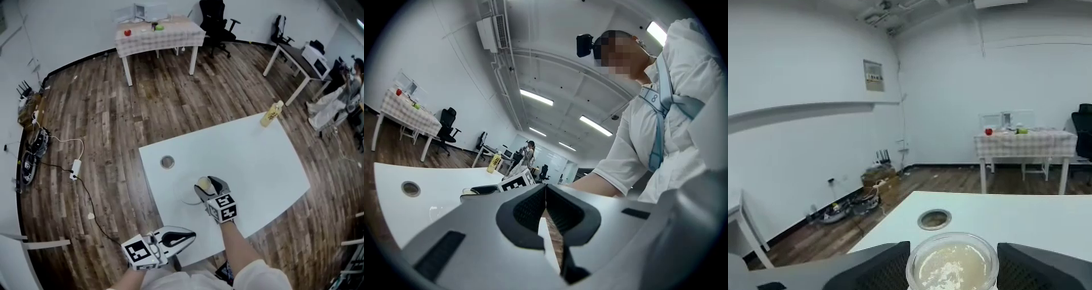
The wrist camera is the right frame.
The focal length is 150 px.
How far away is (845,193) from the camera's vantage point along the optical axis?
7.457 ft

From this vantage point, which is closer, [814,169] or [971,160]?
[814,169]

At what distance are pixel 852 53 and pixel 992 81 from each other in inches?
88.27

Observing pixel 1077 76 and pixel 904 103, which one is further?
pixel 904 103

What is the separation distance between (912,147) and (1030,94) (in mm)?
2415

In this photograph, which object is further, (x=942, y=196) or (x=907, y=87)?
(x=907, y=87)

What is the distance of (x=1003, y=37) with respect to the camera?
6.454ft

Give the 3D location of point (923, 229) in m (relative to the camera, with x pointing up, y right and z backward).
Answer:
(-0.148, 0.019, -0.249)

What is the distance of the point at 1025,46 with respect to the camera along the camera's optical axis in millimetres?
1807

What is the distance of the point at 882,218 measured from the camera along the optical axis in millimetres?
1641

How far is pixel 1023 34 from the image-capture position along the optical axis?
5.851 ft

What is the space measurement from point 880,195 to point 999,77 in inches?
102.89

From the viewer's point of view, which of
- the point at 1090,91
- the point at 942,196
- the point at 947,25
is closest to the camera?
the point at 942,196

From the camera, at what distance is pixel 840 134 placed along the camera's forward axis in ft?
7.57

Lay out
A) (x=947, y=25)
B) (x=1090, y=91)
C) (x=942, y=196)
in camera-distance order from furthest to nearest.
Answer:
(x=947, y=25) → (x=1090, y=91) → (x=942, y=196)

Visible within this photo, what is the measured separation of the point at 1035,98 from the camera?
6.095 ft

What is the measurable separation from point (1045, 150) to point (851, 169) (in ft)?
8.36

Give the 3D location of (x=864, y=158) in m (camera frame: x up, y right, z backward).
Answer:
(-0.198, -0.748, -2.587)

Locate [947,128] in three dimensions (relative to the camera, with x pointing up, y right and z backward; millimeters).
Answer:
(321, 671, -2793)

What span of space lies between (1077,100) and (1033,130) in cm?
118.1

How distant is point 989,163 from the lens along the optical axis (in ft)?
7.91

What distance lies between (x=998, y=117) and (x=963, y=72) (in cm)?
103.1

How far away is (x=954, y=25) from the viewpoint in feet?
7.76
